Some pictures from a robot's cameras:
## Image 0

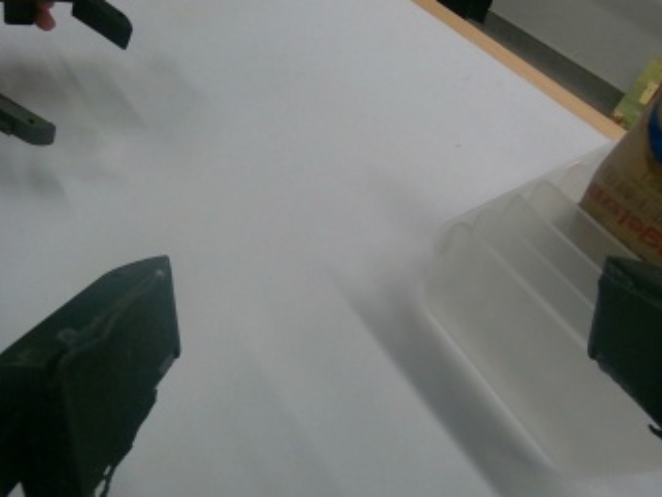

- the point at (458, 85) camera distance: 16 inches
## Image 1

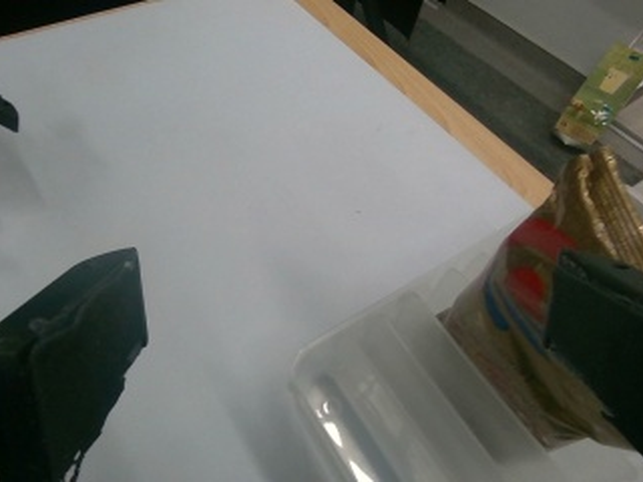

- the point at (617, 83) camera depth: 48 inches
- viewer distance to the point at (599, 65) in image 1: 50 inches
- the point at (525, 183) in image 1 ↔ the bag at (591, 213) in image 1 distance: 12 inches
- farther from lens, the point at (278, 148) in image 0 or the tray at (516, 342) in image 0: The point at (278, 148) in image 0
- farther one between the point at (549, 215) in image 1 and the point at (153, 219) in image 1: The point at (153, 219) in image 1
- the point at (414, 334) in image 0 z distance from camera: 10 inches
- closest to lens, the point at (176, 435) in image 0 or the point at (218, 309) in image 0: The point at (176, 435) in image 0
